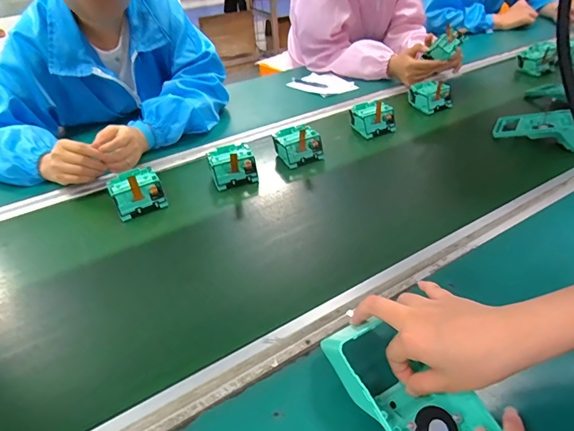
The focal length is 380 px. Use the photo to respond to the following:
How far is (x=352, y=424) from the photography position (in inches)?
12.87

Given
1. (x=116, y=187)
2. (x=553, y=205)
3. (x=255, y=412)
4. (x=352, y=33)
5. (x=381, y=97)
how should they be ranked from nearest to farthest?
1. (x=255, y=412)
2. (x=553, y=205)
3. (x=116, y=187)
4. (x=381, y=97)
5. (x=352, y=33)

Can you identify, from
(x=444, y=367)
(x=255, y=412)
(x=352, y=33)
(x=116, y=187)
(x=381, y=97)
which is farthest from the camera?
(x=352, y=33)

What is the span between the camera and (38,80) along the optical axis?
0.736m

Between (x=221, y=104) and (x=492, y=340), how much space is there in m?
0.725

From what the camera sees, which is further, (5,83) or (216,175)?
(5,83)

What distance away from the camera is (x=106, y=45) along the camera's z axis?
0.771 m

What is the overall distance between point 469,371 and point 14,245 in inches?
24.16

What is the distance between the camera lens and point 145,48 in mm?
768

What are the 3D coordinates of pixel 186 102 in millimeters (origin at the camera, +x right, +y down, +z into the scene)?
(-197, -220, 736)

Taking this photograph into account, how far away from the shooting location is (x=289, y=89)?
3.265ft

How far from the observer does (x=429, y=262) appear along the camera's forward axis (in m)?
0.475

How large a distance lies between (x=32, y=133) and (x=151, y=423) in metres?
0.566

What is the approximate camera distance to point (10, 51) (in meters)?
0.693

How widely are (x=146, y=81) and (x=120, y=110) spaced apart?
90 mm

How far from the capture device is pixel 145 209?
591 millimetres

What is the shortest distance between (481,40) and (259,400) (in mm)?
1348

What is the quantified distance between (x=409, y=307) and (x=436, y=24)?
1269 millimetres

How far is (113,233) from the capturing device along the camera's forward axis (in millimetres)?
559

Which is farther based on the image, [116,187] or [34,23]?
[34,23]

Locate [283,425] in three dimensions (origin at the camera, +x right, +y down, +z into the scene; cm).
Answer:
(-0.3, 18.4, 32.9)

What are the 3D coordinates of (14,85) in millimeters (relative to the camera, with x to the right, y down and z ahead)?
(-522, -247, 718)

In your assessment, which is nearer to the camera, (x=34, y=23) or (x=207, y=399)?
(x=207, y=399)
